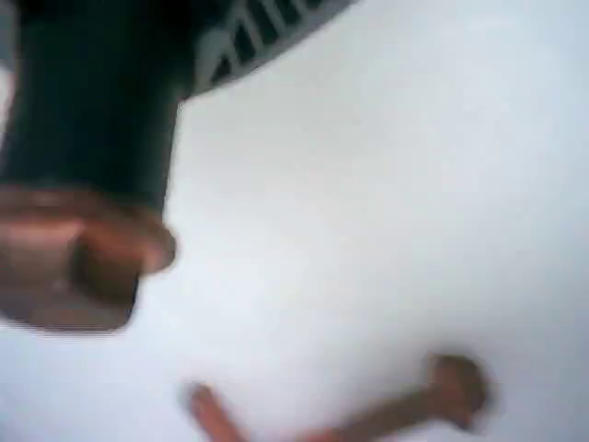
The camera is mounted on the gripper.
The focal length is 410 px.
(1) Depth to the spot at pixel <5, 410>, please.
Solution: 6.3 inches
